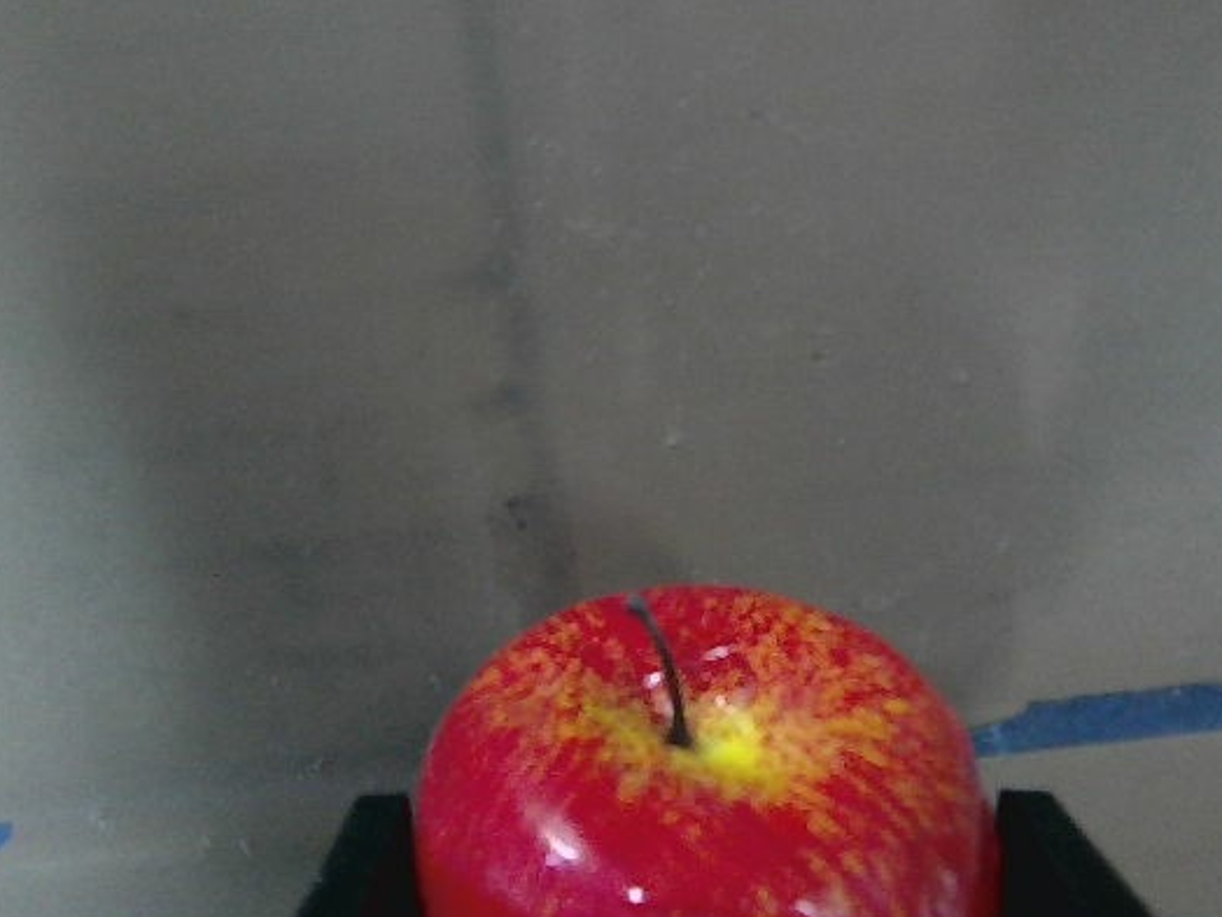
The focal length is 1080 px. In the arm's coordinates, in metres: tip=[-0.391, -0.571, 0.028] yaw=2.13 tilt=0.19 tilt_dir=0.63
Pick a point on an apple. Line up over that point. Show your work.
Apple: at (696, 785)
Where the gripper would land: (694, 708)
Error right in the picture ≈ -0.004 m
Error up in the picture ≈ 0.025 m, ignoring height (the point only appears below the landing spot because of the viewpoint)
Picture right, in the arm's axes = (cos(yaw), sin(yaw)) = (cos(2.13), sin(2.13)) = (-0.531, 0.848)
Picture up, in the arm's axes = (-sin(yaw), cos(yaw)) = (-0.848, -0.531)
Move = error right × picture right + error up × picture up = -0.004 × (-0.531, 0.848) + 0.025 × (-0.848, -0.531) = (-0.019, -0.017) m
New position = tip + move = (-0.391, -0.571) + (-0.019, -0.017) = (-0.410, -0.588) m
Distance to move = √((-0.019)² + (-0.017)²) = 0.025 m
Lined up already (within 0.02 m)? 0.025 ≥ 0.02, so no
